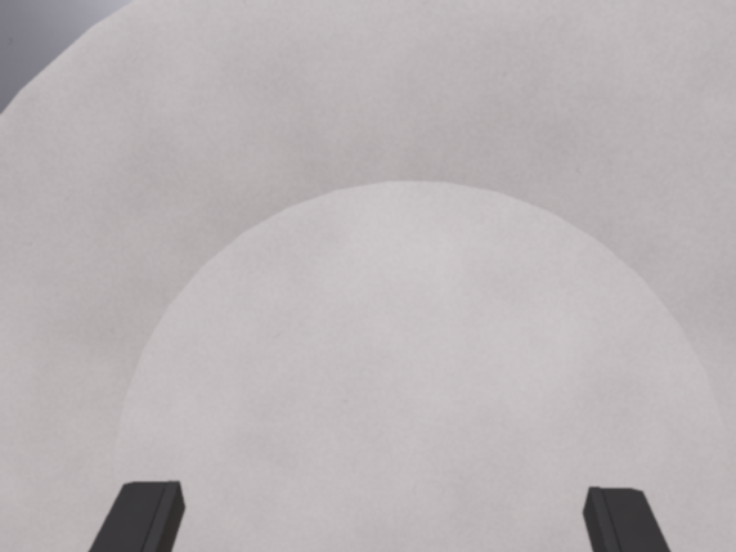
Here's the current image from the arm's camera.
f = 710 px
Question: Should the TCP slide left or right to align with the spot at pixel (113, 25)?
Answer: Left for the spot at pixel (113, 25).

Question: Should the TCP slide left or right to align with the spot at pixel (653, 386)?
Answer: Right for the spot at pixel (653, 386).

Question: How far is the plate at (417, 303) from my fingertips? Give it in inches.
Answer: Estimated at 1.8 in.

Question: In the left-right direction, how far is the spot at pixel (400, 66) from the fingers? Give it in inches.
Answer: From here, 0.1 in right.

Question: Along the approach vector, what's the offset from the TCP to the spot at pixel (113, 25)? Give it in inches.
Answer: Looks like 2.8 in.

